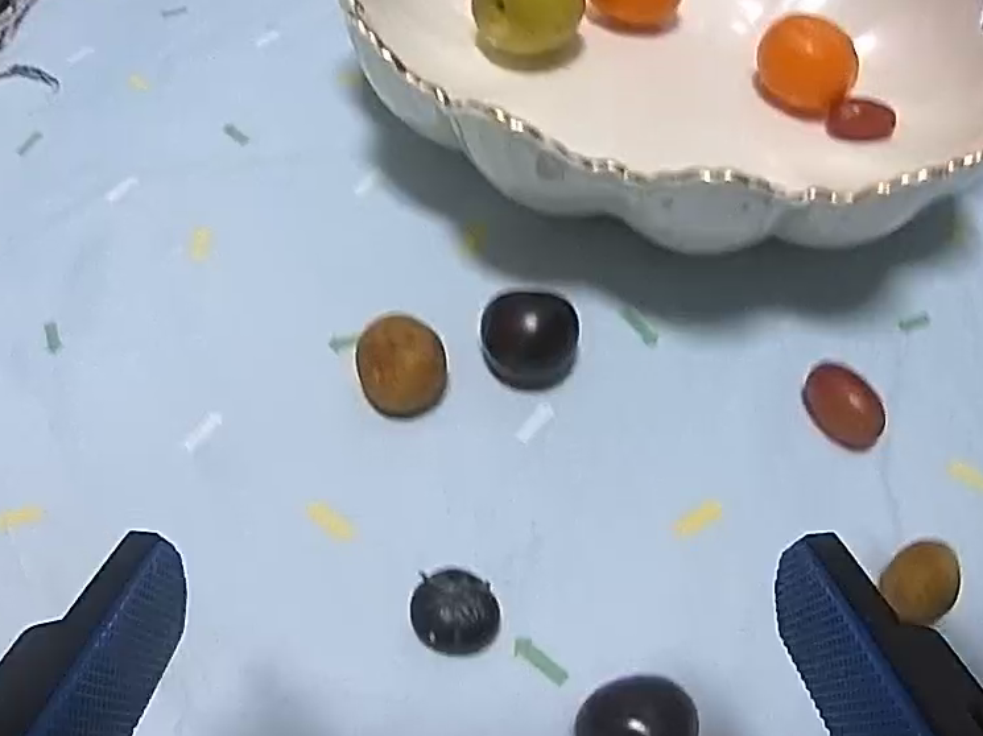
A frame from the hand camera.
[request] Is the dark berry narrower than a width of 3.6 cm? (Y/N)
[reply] Y.
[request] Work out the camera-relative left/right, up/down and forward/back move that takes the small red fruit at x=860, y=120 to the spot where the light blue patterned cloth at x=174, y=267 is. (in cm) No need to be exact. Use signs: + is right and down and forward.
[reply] [-26, 6, -3]
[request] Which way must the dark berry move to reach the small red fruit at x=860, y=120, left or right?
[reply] right
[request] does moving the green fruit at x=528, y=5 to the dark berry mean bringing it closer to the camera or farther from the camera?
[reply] closer
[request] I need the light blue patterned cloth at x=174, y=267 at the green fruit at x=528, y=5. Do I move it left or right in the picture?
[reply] right
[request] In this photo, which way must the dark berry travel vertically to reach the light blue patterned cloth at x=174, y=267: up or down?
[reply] up
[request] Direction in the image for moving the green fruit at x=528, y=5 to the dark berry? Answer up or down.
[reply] down
